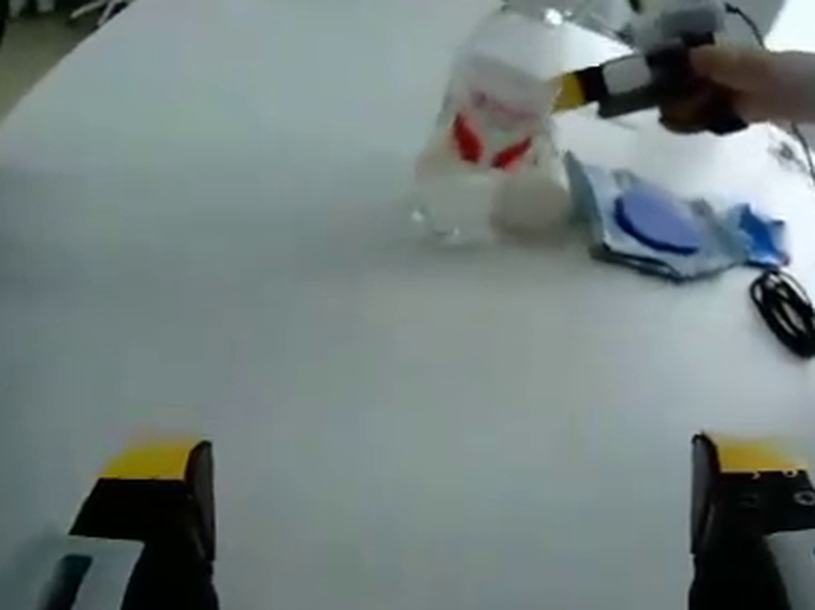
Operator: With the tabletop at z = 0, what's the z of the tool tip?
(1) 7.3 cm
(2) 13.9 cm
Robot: (1)
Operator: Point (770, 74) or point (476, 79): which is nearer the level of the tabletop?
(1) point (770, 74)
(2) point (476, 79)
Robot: (2)
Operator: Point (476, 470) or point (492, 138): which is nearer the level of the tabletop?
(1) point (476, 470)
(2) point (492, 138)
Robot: (1)
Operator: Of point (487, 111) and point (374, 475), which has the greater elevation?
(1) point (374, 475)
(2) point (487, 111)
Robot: (2)
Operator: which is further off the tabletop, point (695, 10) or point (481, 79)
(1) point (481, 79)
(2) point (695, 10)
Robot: (2)
